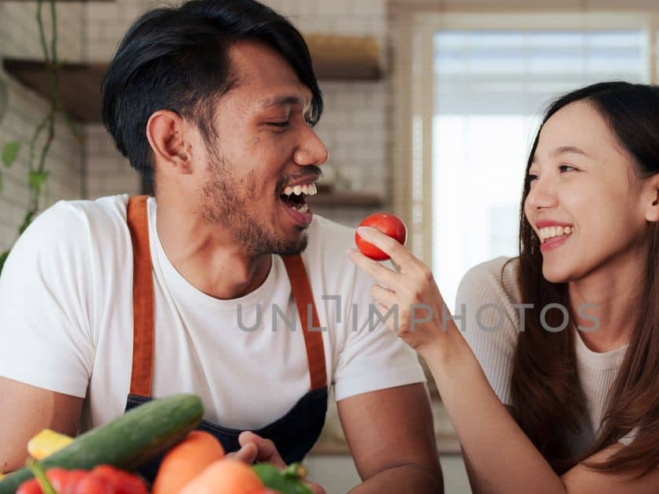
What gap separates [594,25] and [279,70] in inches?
109

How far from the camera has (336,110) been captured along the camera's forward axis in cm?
443

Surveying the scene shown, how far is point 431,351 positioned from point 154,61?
0.79 metres

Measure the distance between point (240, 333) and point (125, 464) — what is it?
33.8 inches

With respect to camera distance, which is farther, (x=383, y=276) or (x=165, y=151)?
(x=165, y=151)

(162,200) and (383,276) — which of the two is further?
(162,200)

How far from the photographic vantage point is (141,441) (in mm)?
1050

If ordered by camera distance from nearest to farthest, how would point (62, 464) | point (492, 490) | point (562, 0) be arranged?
point (62, 464), point (492, 490), point (562, 0)

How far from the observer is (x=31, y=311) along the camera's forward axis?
70.7 inches

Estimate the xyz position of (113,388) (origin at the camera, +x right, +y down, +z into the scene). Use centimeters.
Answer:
(-37, 25, 183)

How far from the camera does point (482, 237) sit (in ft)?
14.4

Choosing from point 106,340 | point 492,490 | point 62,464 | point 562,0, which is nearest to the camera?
point 62,464

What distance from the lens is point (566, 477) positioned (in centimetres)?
158

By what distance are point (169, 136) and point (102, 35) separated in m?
2.64

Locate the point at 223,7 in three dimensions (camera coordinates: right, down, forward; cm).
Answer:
(-19, -42, 192)

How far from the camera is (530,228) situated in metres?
1.96

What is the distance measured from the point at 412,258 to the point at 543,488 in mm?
393

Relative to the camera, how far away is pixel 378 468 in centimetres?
176

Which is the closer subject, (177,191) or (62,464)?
(62,464)

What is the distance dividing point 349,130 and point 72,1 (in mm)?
1243

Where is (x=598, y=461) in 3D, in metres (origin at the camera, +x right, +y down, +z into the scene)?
(0.42, 0.33, 1.60)

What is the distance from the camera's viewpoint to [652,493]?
5.26 feet

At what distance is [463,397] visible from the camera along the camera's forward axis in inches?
60.9
